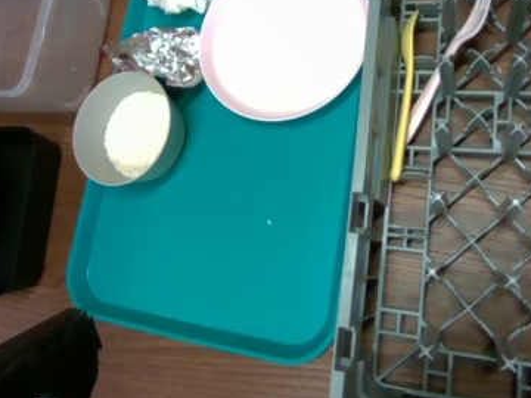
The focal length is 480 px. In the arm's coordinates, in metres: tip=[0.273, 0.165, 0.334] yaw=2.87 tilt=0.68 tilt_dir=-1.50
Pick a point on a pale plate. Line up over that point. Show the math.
Pale plate: pixel (283, 31)
Going straight down, the gripper lands at: (423, 277)
Offset right in the picture ≈ -0.136 m
Offset up in the picture ≈ 0.250 m
Picture right, in the arm's axes = (cos(yaw), sin(yaw)) = (cos(2.87), sin(2.87)) = (-0.963, 0.268)
Picture up, in the arm's axes = (-sin(yaw), cos(yaw)) = (-0.268, -0.963)
Move = offset right * picture right + offset up * picture up = -0.136 * (-0.963, 0.268) + 0.250 * (-0.268, -0.963) = (0.064, -0.277) m
Goal = tip + move = (0.273, 0.165) + (0.064, -0.277) = (0.337, -0.112) m
Length of the move = sqrt(0.064^2 + (-0.277)^2) = 0.284 m
Lined up already (within 0.02 m)? 0.284 >= 0.02, so no
